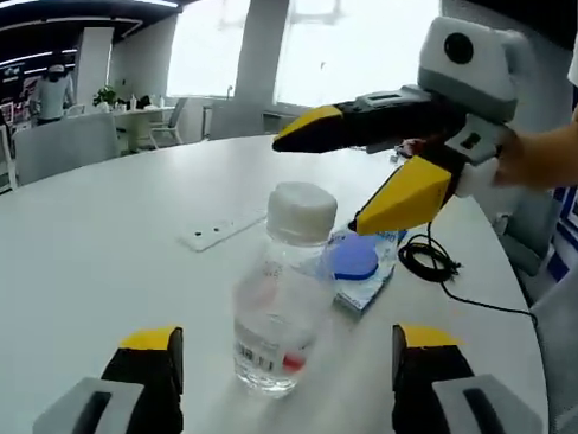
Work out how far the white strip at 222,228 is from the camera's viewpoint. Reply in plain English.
The estimated depth of the white strip at 222,228 from the camera is 16.3 in.
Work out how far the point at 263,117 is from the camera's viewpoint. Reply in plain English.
The estimated depth of the point at 263,117 from the camera is 89.9 in.
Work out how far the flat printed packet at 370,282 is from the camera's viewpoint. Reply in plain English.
The estimated depth of the flat printed packet at 370,282 from the camera is 12.9 in.
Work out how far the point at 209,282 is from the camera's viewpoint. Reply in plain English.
The estimated depth of the point at 209,282 from the camera is 11.5 in.
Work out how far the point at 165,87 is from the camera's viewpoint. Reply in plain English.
The estimated depth of the point at 165,87 from the camera is 146.3 in.
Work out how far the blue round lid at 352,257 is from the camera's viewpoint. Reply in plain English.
The estimated depth of the blue round lid at 352,257 from the camera is 14.6 in.
